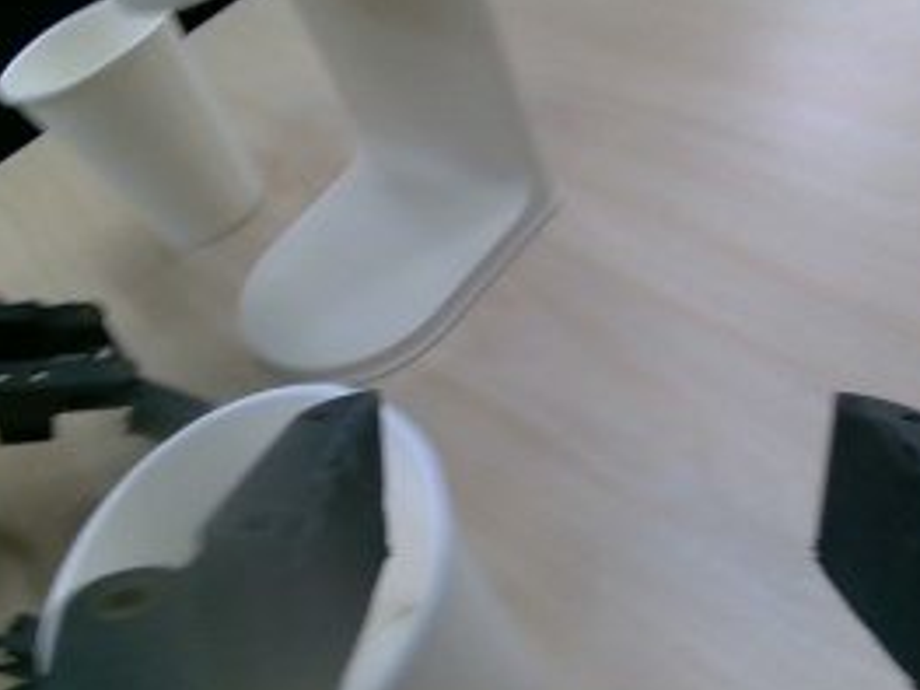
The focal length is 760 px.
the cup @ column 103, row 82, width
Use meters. 0.064 meters
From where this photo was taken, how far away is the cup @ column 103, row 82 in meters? 0.292 meters
